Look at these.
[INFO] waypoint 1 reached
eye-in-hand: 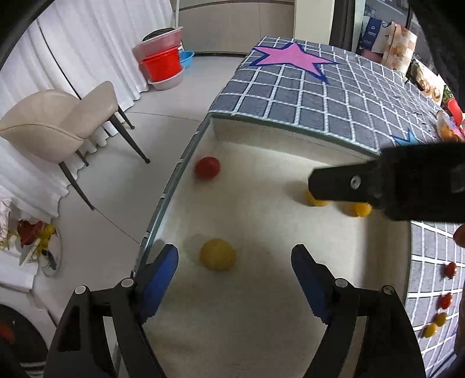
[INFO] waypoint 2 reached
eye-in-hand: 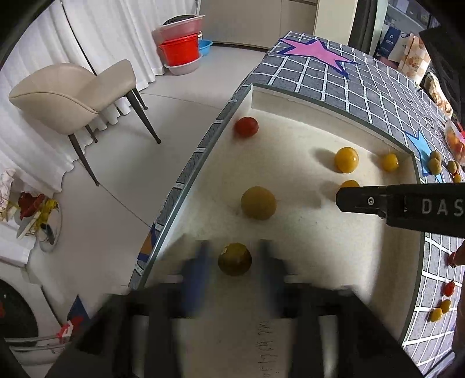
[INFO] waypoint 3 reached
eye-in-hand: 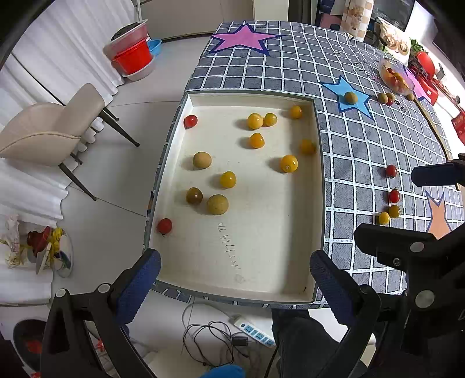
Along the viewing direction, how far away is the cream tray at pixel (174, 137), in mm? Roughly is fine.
243

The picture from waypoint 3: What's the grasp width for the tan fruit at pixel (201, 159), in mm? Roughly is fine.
26

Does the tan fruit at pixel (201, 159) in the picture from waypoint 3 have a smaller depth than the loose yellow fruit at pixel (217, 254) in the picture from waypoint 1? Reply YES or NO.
NO

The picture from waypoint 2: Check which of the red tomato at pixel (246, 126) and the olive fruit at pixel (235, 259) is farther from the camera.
red tomato

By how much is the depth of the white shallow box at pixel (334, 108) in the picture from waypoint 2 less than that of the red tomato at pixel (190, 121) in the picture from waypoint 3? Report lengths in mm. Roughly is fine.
112

